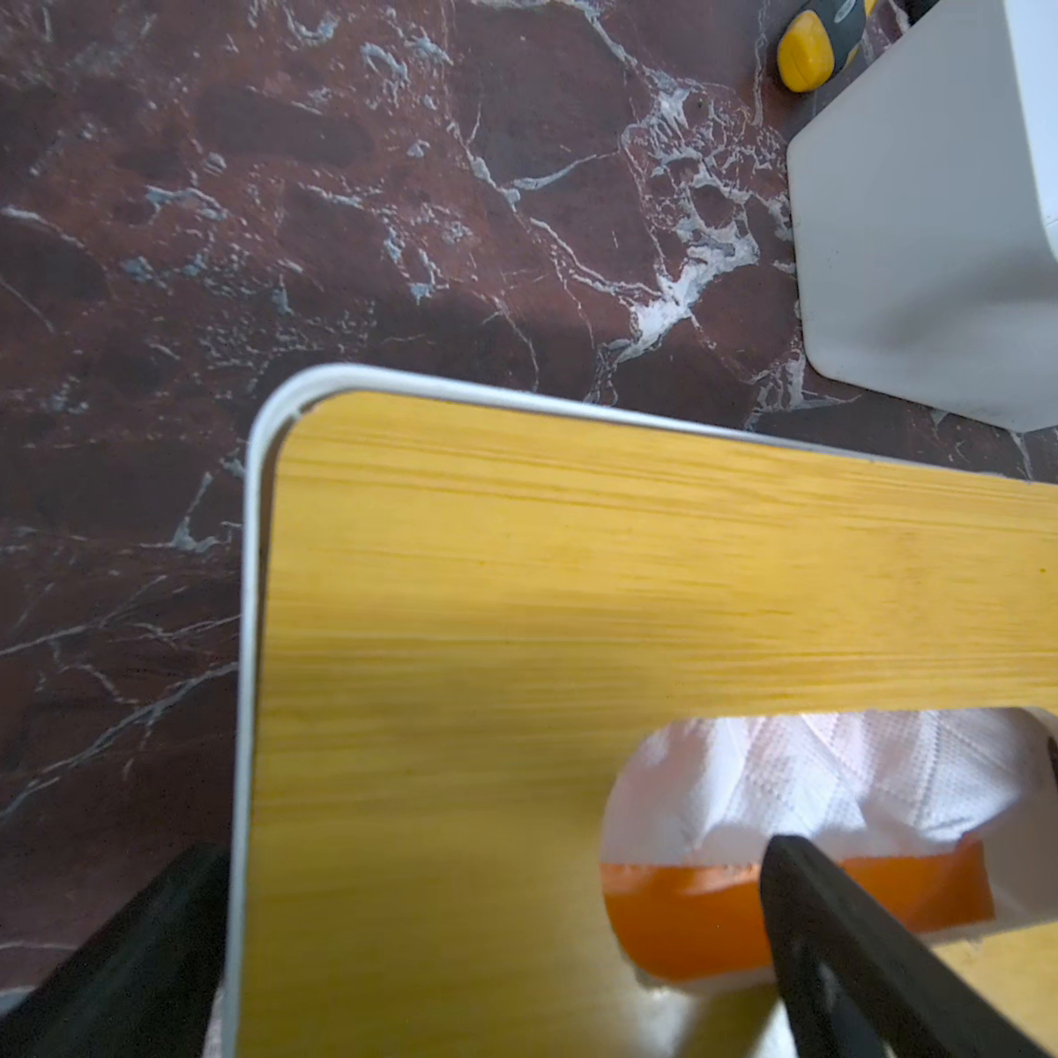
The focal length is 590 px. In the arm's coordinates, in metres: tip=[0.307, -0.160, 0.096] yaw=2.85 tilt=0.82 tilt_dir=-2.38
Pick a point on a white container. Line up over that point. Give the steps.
White container: pixel (1005, 182)
Going straight down, the gripper lands at: (496, 862)
Gap right in the picture ≈ 0.196 m
Gap up in the picture ≈ 0.185 m
Picture right, in the arm's axes = (cos(yaw), sin(yaw)) = (cos(2.85), sin(2.85)) = (-0.958, 0.287)
Picture up, in the arm's axes = (-sin(yaw), cos(yaw)) = (-0.287, -0.958)
Move = gap right · picture right + gap up · picture up = 0.196 · (-0.958, 0.287) + 0.185 · (-0.287, -0.958) = (-0.241, -0.121) m
Goal = tip + move = (0.307, -0.160) + (-0.241, -0.121) = (0.066, -0.281) m
Distance to move = √((-0.241)² + (-0.121)²) = 0.270 m
Lined up to begin with (within 0.02 m)? 0.270 ≥ 0.02, so no
